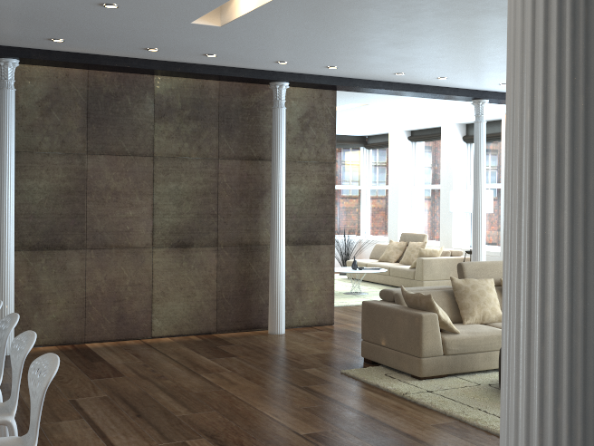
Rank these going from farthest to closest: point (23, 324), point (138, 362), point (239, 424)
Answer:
point (23, 324) > point (138, 362) > point (239, 424)

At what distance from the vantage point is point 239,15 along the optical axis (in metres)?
6.36

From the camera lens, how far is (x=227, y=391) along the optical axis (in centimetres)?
657

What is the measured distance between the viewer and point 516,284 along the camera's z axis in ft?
4.16

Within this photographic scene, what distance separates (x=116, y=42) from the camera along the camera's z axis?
749 centimetres

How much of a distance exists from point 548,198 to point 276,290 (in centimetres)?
810

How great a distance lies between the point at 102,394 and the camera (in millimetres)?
6439

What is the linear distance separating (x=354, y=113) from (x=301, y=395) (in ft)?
25.6

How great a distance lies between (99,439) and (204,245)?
408 cm

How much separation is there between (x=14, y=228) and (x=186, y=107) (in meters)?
2.29

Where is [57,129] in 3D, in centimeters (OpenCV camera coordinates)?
(-249, -98, 844)

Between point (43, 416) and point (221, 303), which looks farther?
point (221, 303)

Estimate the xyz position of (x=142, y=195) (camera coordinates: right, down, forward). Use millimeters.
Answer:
(-1687, -305, 8859)

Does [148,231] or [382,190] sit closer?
[148,231]

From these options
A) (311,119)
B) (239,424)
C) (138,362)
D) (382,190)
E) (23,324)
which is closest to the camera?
(239,424)

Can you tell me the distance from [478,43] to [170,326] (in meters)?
4.53

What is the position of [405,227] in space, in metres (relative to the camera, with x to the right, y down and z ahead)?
(2.25, 0.08, 16.64)

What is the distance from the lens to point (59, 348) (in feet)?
27.5

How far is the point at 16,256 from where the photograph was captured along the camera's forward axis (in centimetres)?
831

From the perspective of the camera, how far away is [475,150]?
34.7 feet

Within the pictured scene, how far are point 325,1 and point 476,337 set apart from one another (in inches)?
128

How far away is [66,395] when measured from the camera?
6410 millimetres

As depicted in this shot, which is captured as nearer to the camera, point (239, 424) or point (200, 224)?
point (239, 424)
